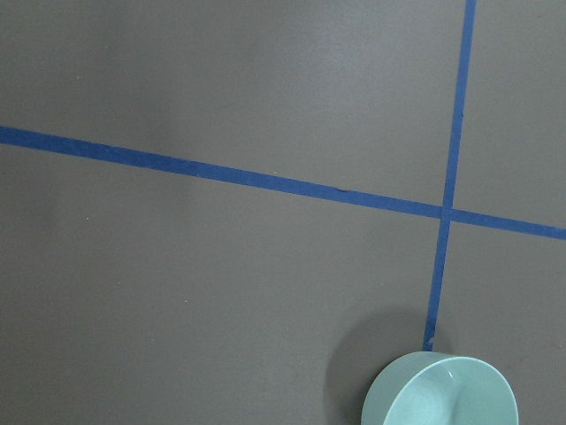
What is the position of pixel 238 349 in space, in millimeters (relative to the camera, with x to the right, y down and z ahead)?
(-31, 94, 287)

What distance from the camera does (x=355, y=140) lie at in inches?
12.12

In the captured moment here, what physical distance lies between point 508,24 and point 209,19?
256mm

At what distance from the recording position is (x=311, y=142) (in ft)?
0.977

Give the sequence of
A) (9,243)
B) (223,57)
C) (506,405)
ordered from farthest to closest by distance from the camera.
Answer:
(506,405) → (223,57) → (9,243)

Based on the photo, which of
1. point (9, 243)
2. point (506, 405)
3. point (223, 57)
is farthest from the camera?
point (506, 405)

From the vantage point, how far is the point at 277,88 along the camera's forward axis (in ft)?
0.946

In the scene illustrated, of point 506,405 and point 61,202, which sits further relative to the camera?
point 506,405

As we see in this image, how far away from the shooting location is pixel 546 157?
36.6 centimetres

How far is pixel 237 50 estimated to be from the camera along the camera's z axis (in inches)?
10.99

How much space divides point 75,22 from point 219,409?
267mm

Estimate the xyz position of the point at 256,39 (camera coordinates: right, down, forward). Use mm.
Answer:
(-18, -120, 283)

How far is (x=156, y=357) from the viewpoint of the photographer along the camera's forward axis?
10.64 inches

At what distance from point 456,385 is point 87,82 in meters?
0.353

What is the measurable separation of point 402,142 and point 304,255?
0.118 metres

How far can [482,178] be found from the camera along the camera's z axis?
34.6 cm

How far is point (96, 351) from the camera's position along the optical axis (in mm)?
260

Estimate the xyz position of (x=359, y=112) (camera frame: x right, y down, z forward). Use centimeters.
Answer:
(5.7, -7.6, 30.8)

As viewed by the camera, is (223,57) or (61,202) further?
(223,57)

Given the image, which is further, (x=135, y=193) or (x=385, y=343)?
(x=385, y=343)

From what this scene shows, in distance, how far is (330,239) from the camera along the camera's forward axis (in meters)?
0.305

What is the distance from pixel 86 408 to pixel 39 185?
0.468 feet

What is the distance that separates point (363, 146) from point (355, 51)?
7.0cm
